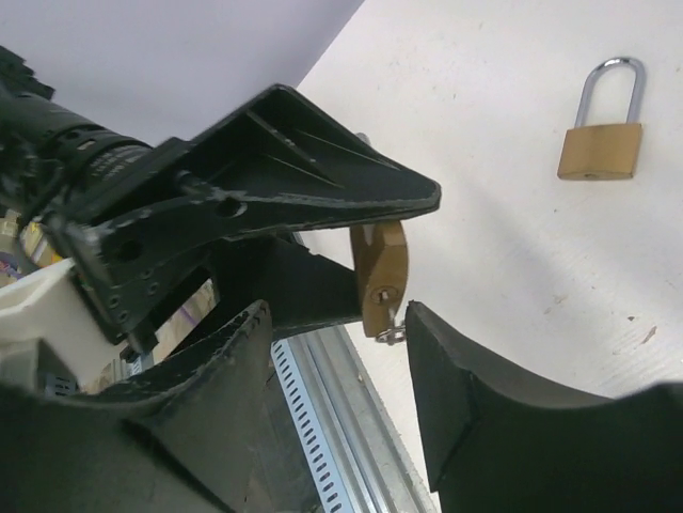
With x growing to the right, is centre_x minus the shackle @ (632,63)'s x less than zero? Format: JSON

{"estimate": "yes"}

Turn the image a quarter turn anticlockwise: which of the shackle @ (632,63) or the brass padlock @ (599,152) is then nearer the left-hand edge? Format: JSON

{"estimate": "the shackle"}

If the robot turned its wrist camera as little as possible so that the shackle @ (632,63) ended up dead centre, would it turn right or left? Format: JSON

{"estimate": "right"}

